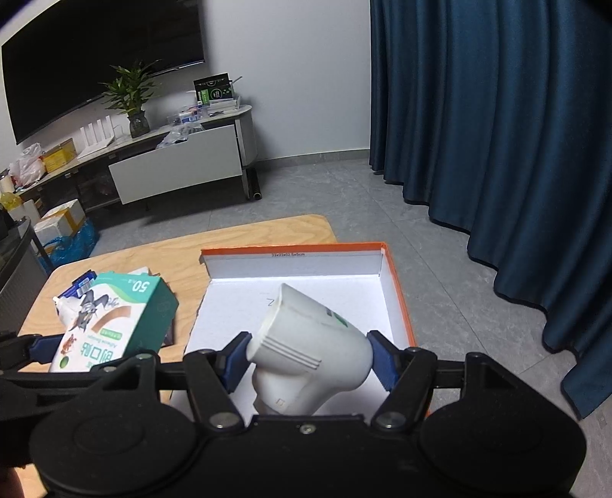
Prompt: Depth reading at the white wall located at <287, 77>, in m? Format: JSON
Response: {"answer_m": 1.289}

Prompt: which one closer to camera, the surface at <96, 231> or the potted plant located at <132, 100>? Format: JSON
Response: {"answer": "potted plant located at <132, 100>"}

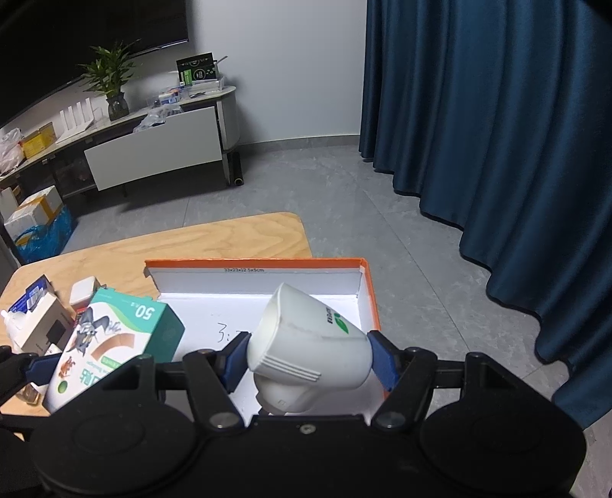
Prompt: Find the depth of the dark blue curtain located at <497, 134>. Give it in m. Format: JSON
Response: {"answer_m": 0.612}

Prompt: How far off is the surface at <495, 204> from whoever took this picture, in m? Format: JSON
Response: {"answer_m": 0.705}

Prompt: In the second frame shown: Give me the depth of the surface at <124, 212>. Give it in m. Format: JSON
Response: {"answer_m": 1.161}

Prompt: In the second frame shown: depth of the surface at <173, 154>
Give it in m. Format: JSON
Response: {"answer_m": 0.980}

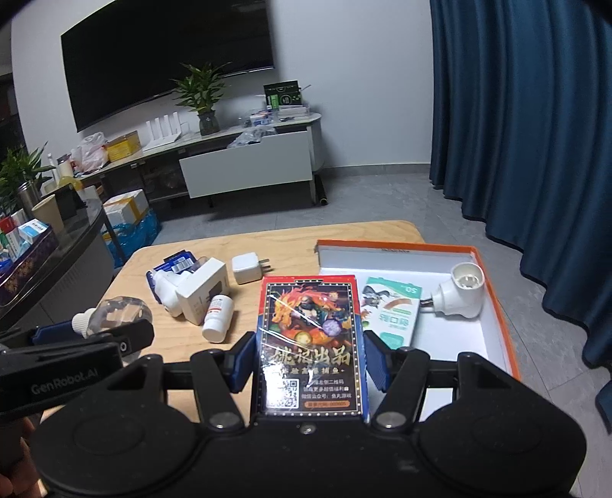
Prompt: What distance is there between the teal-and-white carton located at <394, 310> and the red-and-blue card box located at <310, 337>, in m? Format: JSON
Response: {"answer_m": 0.188}

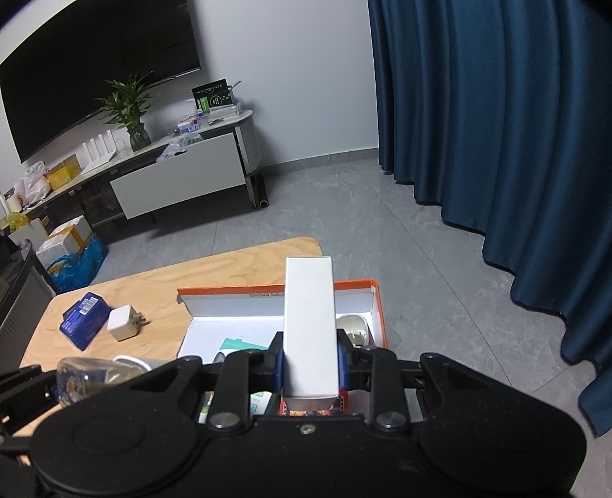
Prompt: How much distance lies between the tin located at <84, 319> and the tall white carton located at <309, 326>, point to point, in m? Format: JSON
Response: {"answer_m": 0.390}

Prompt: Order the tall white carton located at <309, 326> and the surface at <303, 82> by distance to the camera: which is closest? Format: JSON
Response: {"answer": "tall white carton located at <309, 326>"}

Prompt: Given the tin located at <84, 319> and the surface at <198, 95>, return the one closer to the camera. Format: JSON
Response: {"answer": "tin located at <84, 319>"}

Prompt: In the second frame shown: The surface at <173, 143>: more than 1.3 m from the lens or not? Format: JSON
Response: {"answer": false}

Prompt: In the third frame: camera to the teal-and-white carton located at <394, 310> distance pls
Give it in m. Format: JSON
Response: {"answer_m": 0.299}

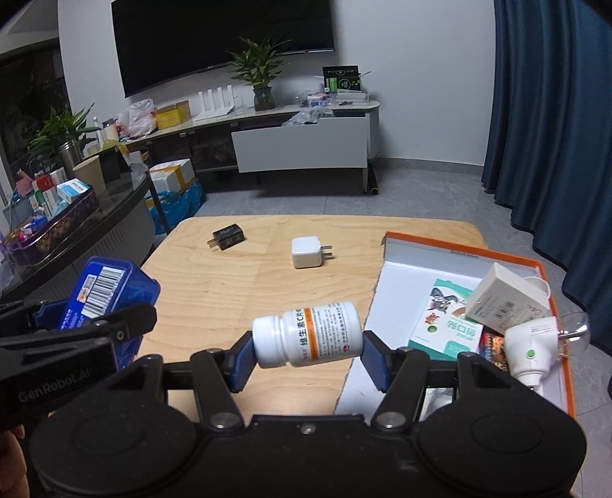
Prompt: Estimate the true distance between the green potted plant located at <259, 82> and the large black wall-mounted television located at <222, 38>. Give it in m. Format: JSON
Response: {"answer_m": 0.413}

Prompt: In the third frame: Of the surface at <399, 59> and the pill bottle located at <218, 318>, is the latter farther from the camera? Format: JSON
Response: {"answer": false}

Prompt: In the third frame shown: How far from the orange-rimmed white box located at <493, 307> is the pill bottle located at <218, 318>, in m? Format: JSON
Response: {"answer_m": 0.322}

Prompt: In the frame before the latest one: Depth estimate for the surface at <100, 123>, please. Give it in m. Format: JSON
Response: {"answer_m": 1.120}

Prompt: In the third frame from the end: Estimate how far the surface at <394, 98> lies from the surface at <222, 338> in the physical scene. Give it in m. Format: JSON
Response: {"answer_m": 1.622}

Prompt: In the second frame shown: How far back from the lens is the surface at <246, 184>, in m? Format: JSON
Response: {"answer_m": 1.271}

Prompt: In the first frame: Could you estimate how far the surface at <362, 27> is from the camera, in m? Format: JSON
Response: {"answer_m": 1.116}

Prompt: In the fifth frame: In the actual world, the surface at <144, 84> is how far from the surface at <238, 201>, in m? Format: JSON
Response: {"answer_m": 1.091}

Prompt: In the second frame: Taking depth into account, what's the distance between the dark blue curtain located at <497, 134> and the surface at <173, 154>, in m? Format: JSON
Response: {"answer_m": 1.141}

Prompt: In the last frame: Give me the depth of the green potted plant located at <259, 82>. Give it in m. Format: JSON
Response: {"answer_m": 1.172}

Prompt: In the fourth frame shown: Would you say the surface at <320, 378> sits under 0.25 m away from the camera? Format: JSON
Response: {"answer": true}

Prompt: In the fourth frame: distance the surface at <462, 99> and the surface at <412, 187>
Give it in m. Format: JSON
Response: {"answer_m": 0.632}

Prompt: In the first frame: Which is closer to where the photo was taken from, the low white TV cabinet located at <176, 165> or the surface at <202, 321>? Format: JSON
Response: {"answer": "surface at <202, 321>"}

